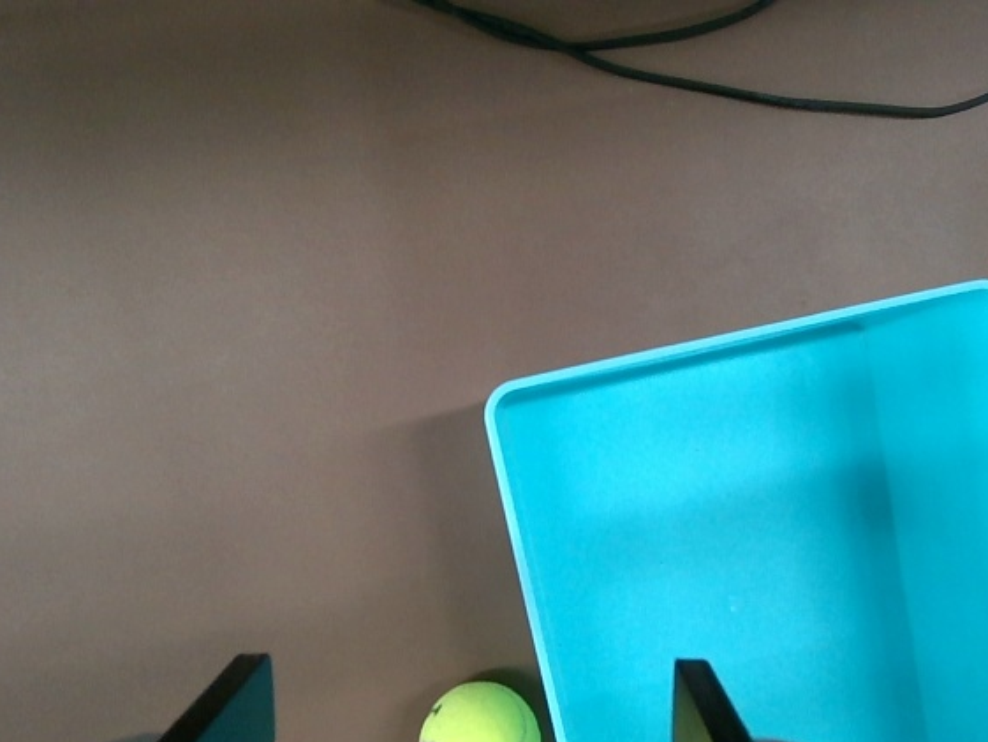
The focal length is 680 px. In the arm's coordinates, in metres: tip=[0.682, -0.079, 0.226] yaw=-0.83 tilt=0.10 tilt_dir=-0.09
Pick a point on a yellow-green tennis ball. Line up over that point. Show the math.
Yellow-green tennis ball: at (478, 741)
Spot straight below the gripper: (473, 509)
Gap right in the picture ≈ 0.000 m
Gap up in the picture ≈ -0.111 m
Picture right, in the arm's axes = (cos(yaw), sin(yaw)) = (cos(-0.83), sin(-0.83)) = (0.675, -0.738)
Picture up, in the arm's axes = (-sin(yaw), cos(yaw)) = (0.738, 0.675)
Move = gap right × picture right + gap up × picture up = 0.000 × (0.675, -0.738) + (-0.111) × (0.738, 0.675) = (-0.082, -0.075) m
Goal = tip + move = (0.682, -0.079) + (-0.082, -0.075) = (0.600, -0.154) m
Length of the move = √((-0.082)² + (-0.075)²) = 0.111 m
Lined up already (within 0.02 m)? 0.111 ≥ 0.02, so no
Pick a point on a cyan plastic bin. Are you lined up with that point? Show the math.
Cyan plastic bin: at (795, 503)
Spot straight below the gripper: (473, 509)
Gap right in the picture ≈ 0.191 m
Gap up in the picture ≈ -0.001 m
Picture right, in the arm's axes = (cos(yaw), sin(yaw)) = (cos(-0.83), sin(-0.83)) = (0.675, -0.738)
Picture up, in the arm's axes = (-sin(yaw), cos(yaw)) = (0.738, 0.675)
Move = gap right × picture right + gap up × picture up = 0.191 × (0.675, -0.738) + (-0.001) × (0.738, 0.675) = (0.128, -0.142) m
Goal = tip + move = (0.682, -0.079) + (0.128, -0.142) = (0.810, -0.221) m
Length of the move = √(0.128² + (-0.142)²) = 0.191 m
Lined up (within 0.02 m)? 0.191 ≥ 0.02, so no
